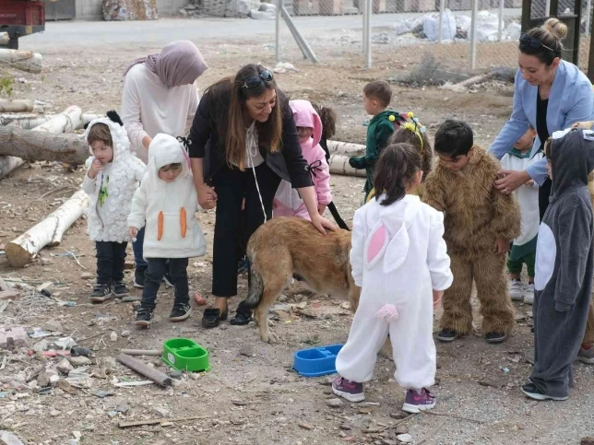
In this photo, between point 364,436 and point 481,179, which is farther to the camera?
point 481,179

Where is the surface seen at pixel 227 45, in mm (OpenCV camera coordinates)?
(-1925, -4896, 24120)

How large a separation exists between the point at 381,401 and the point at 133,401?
1482 mm

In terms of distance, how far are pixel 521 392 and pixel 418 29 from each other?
23.7 meters

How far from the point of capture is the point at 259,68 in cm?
577

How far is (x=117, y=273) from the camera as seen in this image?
711 cm

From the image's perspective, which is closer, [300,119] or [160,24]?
[300,119]

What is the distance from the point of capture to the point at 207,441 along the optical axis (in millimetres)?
4741

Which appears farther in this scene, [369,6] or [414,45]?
[414,45]

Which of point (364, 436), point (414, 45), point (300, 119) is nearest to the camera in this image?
point (364, 436)

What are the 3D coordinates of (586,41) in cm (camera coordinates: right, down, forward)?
(825, -516, 2476)

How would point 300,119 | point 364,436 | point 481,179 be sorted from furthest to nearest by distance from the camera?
point 300,119 > point 481,179 > point 364,436

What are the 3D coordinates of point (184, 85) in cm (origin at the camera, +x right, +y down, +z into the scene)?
(-91, -112, 709)

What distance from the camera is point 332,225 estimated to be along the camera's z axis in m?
6.15

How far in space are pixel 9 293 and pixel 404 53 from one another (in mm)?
17837

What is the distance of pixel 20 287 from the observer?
23.5 feet

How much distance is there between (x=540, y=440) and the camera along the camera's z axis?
15.6 ft

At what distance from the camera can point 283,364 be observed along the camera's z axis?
5.81 meters

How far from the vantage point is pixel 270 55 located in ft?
72.6

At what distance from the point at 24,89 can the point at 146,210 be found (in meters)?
11.3

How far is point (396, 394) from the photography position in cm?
534

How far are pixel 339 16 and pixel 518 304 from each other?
84.7ft

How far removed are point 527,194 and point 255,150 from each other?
7.53 ft
